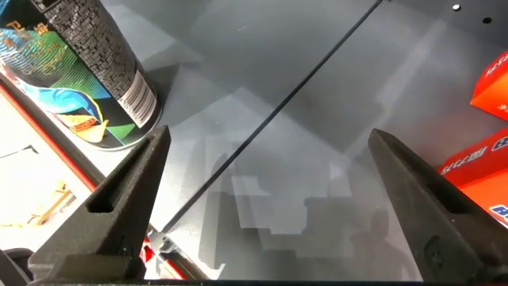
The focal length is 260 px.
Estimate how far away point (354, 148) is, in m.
0.200
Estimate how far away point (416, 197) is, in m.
0.085
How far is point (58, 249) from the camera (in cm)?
6.3
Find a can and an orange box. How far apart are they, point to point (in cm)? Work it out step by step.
Can: pixel (69, 63), depth ≈ 12.7 cm
Orange box: pixel (489, 99), depth ≈ 20.1 cm
Offset in the image plane ≈ 27.4 cm
Depth offset = 20.1 - 12.7 = 7.4 cm
Distance = √(offset in the image plane² + depth offset²) = √(27.4² + 7.4²) = 28.4 cm
